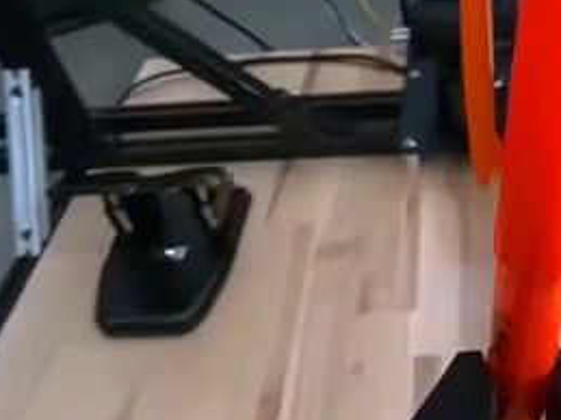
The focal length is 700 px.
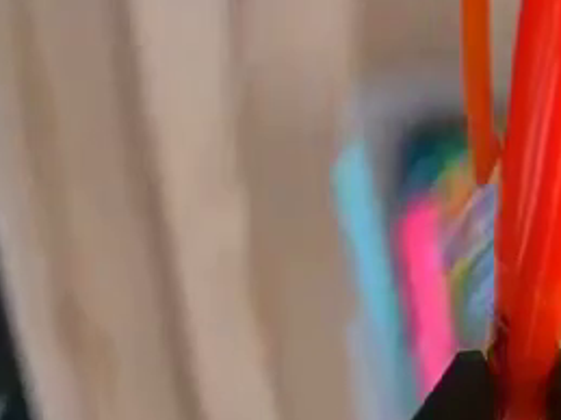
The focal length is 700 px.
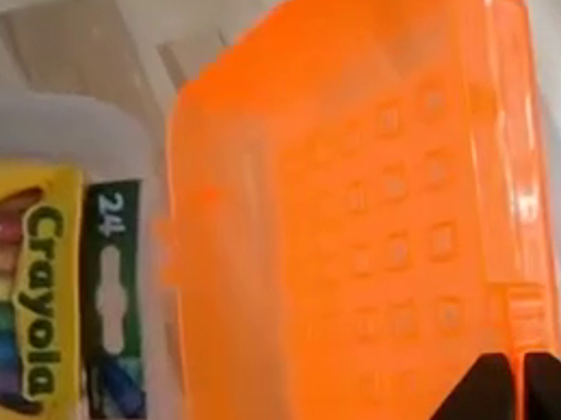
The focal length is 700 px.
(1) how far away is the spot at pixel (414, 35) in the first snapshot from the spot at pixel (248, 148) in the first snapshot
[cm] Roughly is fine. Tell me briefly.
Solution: About 18 cm apart.
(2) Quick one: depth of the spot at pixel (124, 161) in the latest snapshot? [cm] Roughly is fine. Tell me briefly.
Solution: About 26 cm from the camera.
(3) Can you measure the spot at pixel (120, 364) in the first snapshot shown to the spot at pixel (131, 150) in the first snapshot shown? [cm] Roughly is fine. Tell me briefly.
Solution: Estimated: 24 cm.
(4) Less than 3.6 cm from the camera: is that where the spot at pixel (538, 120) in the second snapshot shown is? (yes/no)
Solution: No.
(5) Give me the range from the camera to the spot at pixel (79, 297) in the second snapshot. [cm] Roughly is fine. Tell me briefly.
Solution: I'd estimate 34 cm.
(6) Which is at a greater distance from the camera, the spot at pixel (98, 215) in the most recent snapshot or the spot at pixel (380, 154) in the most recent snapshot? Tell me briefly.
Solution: I think the spot at pixel (98, 215) in the most recent snapshot.
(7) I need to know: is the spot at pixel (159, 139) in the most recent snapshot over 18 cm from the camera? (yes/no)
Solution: Yes.
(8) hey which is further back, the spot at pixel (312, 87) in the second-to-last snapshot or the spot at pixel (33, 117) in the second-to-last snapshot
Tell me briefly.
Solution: The spot at pixel (33, 117) in the second-to-last snapshot is more distant.
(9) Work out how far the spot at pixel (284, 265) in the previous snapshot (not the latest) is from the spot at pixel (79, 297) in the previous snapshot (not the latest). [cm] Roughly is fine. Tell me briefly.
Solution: I get 10 cm.
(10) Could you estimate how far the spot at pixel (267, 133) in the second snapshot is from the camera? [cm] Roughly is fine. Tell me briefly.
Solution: It's roughly 28 cm from the lens.
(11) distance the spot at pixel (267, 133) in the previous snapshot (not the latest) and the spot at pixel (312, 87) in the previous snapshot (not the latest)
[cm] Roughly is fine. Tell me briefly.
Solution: 3 cm
